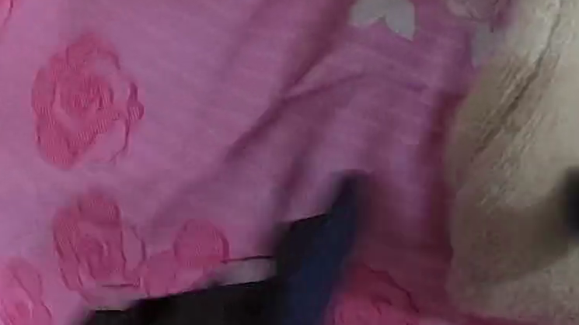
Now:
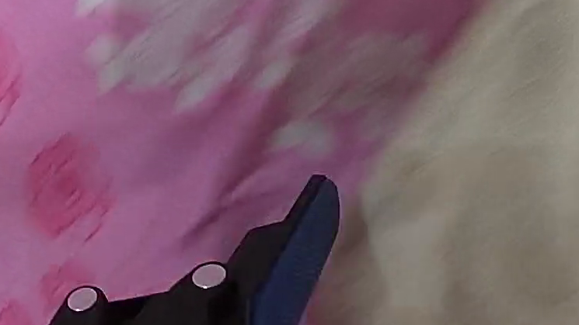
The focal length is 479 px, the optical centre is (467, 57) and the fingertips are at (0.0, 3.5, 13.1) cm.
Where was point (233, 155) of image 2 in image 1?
[301, 37]
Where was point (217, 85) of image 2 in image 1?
out of view
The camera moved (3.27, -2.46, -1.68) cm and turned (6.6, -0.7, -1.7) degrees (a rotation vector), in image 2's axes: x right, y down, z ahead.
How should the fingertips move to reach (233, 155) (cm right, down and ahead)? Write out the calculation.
Same point in image 1: (301, 37)
Lens distortion: too large to triangulate
Depth by eye ≈ 13.9 cm
Right of the camera ≈ -7.5 cm
Down from the camera ≈ 3.2 cm
From the fingertips = (right, down, depth) - fingertips = (-7.5, 3.2, 13.9) - (0.0, 3.5, 13.1) = (-7.5, -0.3, 0.8) cm
If I closed now, would that point be between the fingertips? no
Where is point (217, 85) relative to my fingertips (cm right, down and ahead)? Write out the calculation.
Same point in image 1: out of view, so can't triangulate
Depth by eye ≈ 14.3 cm
Right of the camera ≈ -8.3 cm
Down from the camera ≈ 0.9 cm
From the fingertips = (right, down, depth) - fingertips = (-8.3, 0.9, 14.3) - (0.0, 3.5, 13.1) = (-8.3, -2.6, 1.2) cm
If I closed now, would that point be between the fingertips? no
